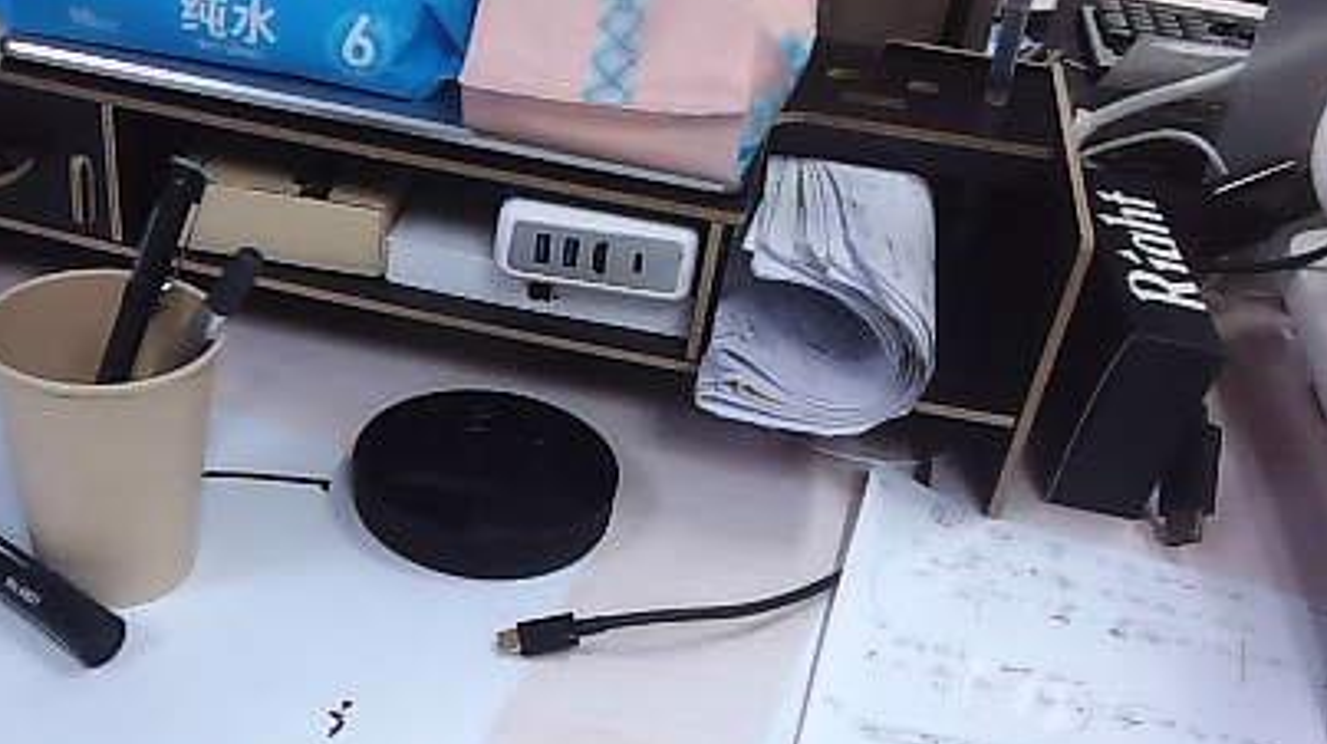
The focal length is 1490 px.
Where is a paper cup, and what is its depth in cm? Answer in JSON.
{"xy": [103, 452], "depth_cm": 45.6}
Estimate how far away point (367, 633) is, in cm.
49.7
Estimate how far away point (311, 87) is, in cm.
57.4
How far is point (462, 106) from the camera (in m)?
0.55
